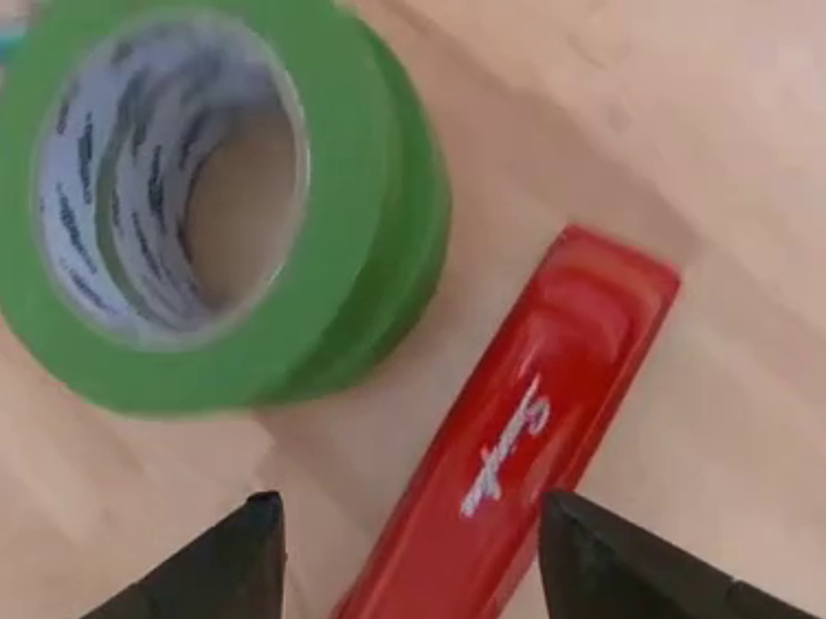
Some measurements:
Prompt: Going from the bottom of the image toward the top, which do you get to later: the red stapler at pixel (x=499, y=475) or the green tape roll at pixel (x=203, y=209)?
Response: The green tape roll

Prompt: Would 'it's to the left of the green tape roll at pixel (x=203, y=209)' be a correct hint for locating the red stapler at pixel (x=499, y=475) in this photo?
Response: No

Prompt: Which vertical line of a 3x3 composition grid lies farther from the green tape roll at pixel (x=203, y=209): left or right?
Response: Right

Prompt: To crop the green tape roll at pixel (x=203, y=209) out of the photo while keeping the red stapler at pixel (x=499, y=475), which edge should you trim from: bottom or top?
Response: Top

